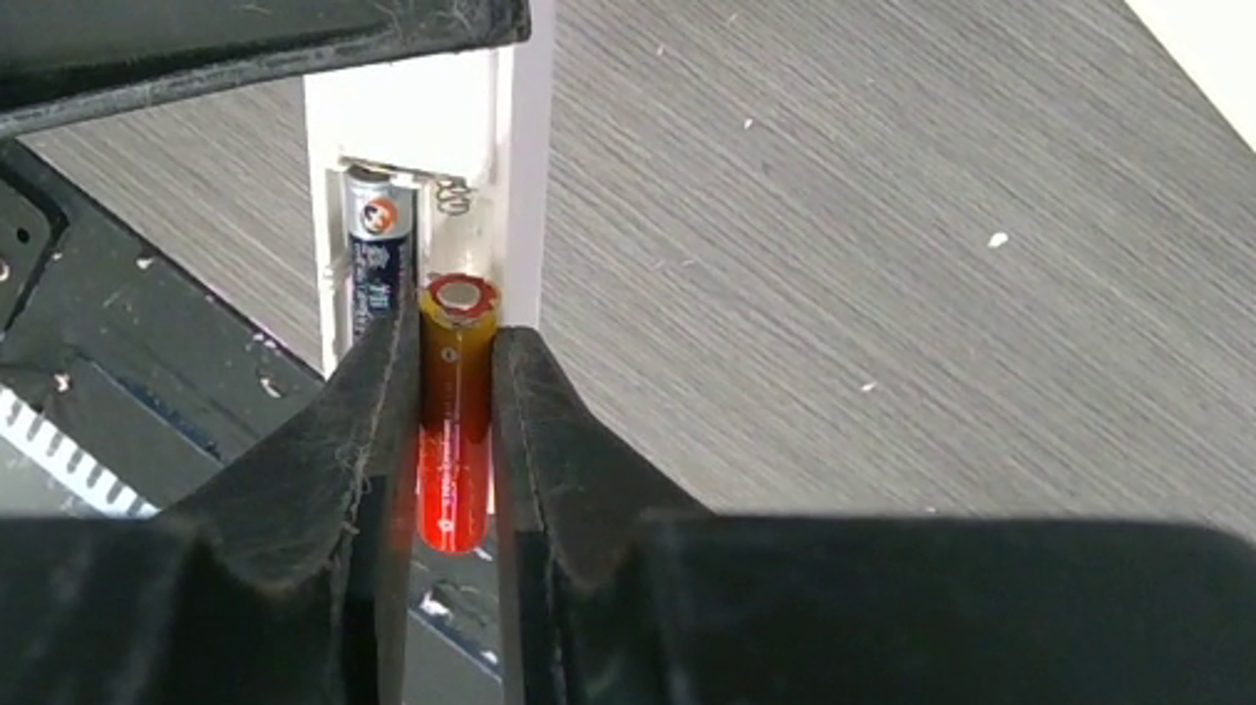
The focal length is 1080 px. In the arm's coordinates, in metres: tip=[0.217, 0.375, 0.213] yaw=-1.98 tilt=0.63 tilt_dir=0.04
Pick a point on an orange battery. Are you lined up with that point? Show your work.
Orange battery: pixel (460, 304)
Going straight down, the gripper lands at: (662, 84)
Gap right in the picture ~ 0.003 m
Gap up in the picture ~ 0.009 m (as if seen from straight overhead; perspective puts the point's pixel below the landing spot)
Picture right, in the arm's axes = (cos(yaw), sin(yaw)) = (cos(-1.98), sin(-1.98)) = (-0.398, -0.917)
Picture up, in the arm's axes = (-sin(yaw), cos(yaw)) = (0.917, -0.398)
Move = gap right * picture right + gap up * picture up = 0.003 * (-0.398, -0.917) + 0.009 * (0.917, -0.398) = (0.007, -0.006) m
Target = tip + move = (0.217, 0.375) + (0.007, -0.006) = (0.224, 0.369) m
Length of the move = sqrt(0.007**2 + (-0.006)**2) = 0.009 m
Lined up (within 0.02 m)? 0.009 < 0.02, so yes
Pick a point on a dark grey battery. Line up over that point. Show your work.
Dark grey battery: pixel (381, 204)
Going straight down, the gripper lands at: (662, 84)
Gap right in the picture ~ -0.012 m
Gap up in the picture ~ 0.019 m (as if seen from straight overhead; perspective puts the point's pixel below the landing spot)
Picture right, in the arm's axes = (cos(yaw), sin(yaw)) = (cos(-1.98), sin(-1.98)) = (-0.398, -0.917)
Picture up, in the arm's axes = (-sin(yaw), cos(yaw)) = (0.917, -0.398)
Move = gap right * picture right + gap up * picture up = -0.012 * (-0.398, -0.917) + 0.019 * (0.917, -0.398) = (0.022, 0.003) m
Target = tip + move = (0.217, 0.375) + (0.022, 0.003) = (0.239, 0.378) m
Length of the move = sqrt(0.022**2 + 0.003**2) = 0.022 m
Already lined up (within 0.02 m)? 0.022 >= 0.02, so no
